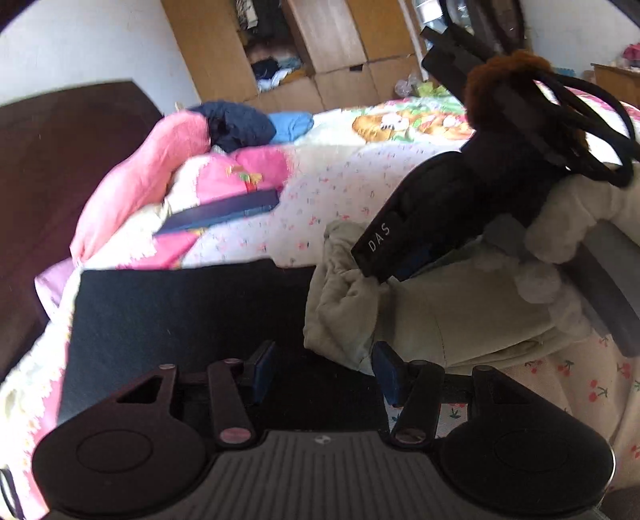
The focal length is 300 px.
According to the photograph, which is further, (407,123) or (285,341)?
(407,123)

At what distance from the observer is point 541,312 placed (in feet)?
0.431

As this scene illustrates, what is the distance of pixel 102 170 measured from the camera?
0.670m

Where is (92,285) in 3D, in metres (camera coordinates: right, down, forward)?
(-0.169, 0.006, 0.173)

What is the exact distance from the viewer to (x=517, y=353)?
0.147 metres

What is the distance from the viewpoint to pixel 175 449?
0.165 ft

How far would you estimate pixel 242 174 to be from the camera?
2.142 feet

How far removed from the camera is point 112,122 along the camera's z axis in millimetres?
747

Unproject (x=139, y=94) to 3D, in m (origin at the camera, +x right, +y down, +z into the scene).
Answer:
(-0.802, -0.814, 0.948)

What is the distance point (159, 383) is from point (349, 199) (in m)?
0.350

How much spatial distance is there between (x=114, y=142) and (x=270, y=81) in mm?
1606

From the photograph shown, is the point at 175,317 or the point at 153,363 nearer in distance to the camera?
the point at 153,363

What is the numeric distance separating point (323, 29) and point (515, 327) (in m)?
2.287

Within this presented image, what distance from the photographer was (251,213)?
18.85 inches

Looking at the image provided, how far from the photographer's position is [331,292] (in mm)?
175

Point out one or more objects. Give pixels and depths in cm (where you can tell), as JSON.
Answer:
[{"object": "dark wooden headboard", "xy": [60, 180]}, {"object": "black folded cloth", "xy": [180, 320], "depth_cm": 17.9}, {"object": "pants", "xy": [440, 320]}, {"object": "wardrobe", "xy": [300, 48], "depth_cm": 164.6}]

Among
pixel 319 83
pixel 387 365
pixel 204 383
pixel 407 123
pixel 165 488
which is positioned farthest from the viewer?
pixel 319 83

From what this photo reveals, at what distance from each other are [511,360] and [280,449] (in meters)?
0.157
